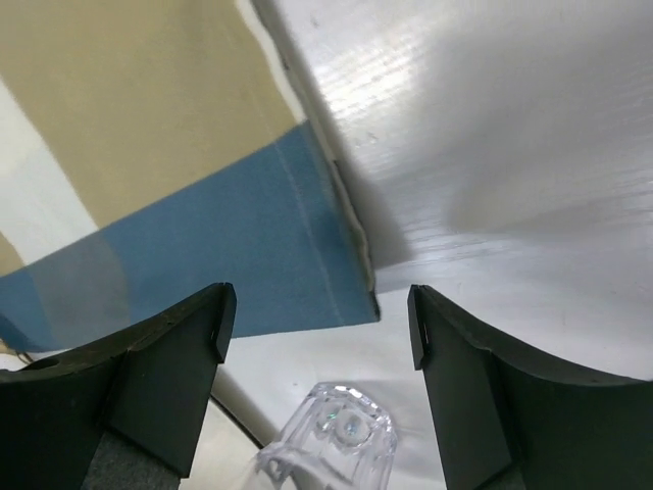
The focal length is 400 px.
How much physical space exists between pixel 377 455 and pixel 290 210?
6.63 inches

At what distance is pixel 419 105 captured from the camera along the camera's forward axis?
14.2 cm

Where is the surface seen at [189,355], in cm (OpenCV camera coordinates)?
(-4.1, 3.2, 11.3)

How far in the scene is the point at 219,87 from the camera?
0.17 m

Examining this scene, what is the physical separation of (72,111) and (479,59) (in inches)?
8.30

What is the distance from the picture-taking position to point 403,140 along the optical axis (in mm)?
151

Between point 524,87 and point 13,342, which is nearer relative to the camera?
point 524,87

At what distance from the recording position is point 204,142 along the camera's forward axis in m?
0.19

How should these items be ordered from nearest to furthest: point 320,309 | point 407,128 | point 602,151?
point 602,151, point 407,128, point 320,309

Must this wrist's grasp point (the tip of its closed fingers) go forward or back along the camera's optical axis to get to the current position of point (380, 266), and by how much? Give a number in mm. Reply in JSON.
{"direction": "forward", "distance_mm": 35}

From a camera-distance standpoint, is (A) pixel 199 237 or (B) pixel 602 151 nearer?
(B) pixel 602 151

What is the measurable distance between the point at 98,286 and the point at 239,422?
146 mm

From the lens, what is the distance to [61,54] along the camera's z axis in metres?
0.20

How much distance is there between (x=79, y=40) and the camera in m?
0.19

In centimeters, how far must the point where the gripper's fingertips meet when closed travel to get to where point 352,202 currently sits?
4.5

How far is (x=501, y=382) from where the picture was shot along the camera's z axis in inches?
2.85

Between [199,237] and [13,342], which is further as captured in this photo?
[13,342]

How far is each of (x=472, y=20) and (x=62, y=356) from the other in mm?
142

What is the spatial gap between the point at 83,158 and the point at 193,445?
0.19 m

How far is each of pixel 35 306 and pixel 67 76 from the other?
0.849ft

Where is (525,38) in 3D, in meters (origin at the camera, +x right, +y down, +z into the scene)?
(0.057, -0.062, 0.120)

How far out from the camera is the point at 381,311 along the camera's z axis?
0.651ft

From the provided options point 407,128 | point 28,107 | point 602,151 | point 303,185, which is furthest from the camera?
point 28,107

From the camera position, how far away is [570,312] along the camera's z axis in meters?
0.16

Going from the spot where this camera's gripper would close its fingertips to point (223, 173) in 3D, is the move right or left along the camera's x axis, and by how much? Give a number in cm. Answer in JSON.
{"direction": "left", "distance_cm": 4.7}

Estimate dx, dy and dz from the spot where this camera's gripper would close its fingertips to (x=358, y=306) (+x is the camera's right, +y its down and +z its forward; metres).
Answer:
(0.017, 0.012, 0.042)

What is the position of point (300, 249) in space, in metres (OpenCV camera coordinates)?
(-0.017, 0.004, 0.189)
